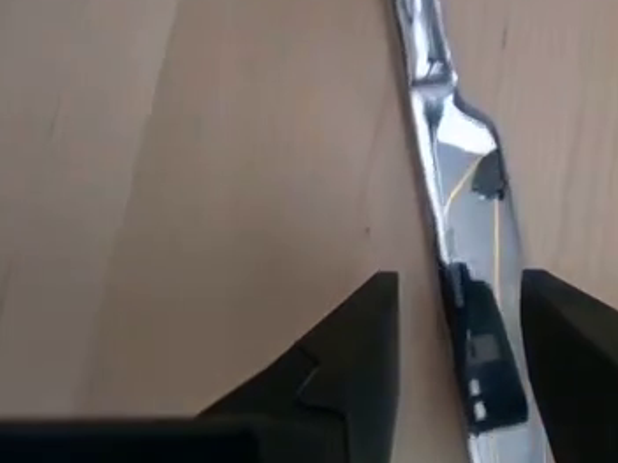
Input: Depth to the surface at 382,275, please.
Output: around 10.1 cm
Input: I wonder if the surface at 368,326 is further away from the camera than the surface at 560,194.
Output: no
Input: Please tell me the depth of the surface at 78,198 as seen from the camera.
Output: around 12.3 cm
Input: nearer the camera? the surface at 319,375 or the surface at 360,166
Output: the surface at 319,375
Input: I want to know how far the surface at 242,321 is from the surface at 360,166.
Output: around 4.1 cm
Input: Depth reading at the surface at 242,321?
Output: around 12.3 cm
